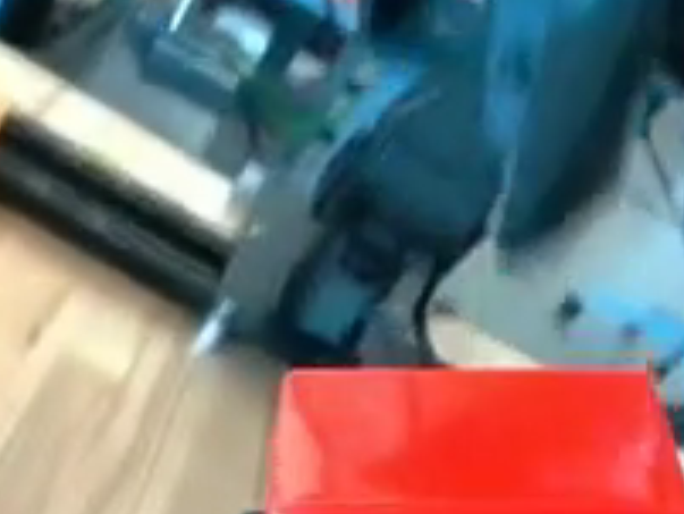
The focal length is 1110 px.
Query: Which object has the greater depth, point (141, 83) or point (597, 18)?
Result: Point (141, 83).
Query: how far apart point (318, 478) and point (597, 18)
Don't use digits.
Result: Five inches.
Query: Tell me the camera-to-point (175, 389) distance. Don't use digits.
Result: Twenty-two inches.
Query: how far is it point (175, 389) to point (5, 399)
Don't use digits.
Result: Four inches.
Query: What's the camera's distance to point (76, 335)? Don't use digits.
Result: Twenty-two inches.
